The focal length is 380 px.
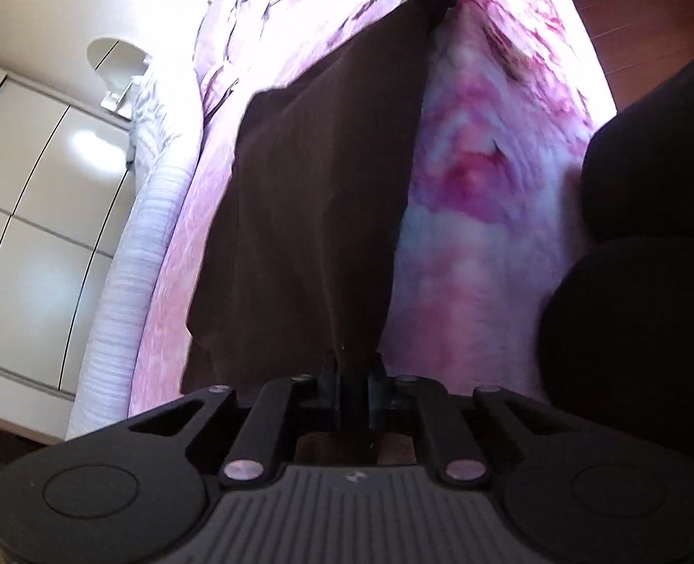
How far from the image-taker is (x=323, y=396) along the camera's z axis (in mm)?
105

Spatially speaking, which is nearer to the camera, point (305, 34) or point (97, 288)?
point (305, 34)

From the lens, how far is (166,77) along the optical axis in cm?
95.2

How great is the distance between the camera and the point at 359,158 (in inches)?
6.57

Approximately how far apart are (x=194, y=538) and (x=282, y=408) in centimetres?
4.4

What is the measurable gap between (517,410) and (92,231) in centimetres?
242.4

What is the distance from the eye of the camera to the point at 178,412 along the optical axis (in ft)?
0.27

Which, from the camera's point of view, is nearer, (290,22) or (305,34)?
(305,34)

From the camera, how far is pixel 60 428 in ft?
4.97

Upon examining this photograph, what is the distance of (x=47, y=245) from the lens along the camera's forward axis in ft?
5.52

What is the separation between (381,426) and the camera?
0.317 feet

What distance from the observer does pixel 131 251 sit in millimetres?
844

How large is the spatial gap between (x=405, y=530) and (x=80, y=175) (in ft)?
8.43

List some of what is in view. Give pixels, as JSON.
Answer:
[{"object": "pink floral bedspread", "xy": [464, 189]}]

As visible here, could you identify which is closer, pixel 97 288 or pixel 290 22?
pixel 290 22

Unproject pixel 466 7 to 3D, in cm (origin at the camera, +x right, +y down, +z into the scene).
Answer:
(8.8, -20.6, 21.8)

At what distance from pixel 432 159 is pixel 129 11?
2090mm

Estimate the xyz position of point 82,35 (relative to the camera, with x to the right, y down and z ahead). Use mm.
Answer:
(-1520, -1386, 1394)
